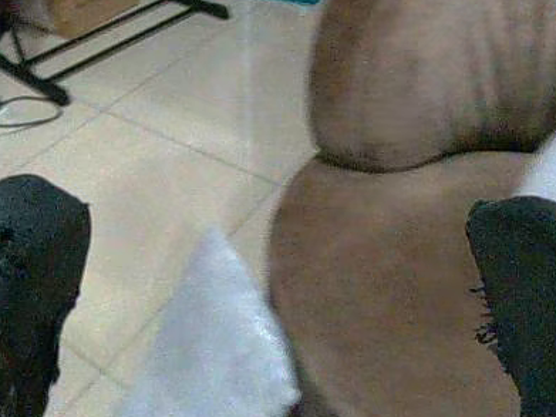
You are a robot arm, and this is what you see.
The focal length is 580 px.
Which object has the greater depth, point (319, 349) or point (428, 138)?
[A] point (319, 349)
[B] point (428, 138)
[B]
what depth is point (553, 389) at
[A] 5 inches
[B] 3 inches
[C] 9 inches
[B]
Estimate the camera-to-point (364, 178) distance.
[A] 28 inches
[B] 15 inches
[A]
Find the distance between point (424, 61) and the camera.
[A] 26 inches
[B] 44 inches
[A]
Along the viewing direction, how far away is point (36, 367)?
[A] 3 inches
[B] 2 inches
[A]
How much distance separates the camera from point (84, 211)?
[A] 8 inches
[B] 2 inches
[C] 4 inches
[C]
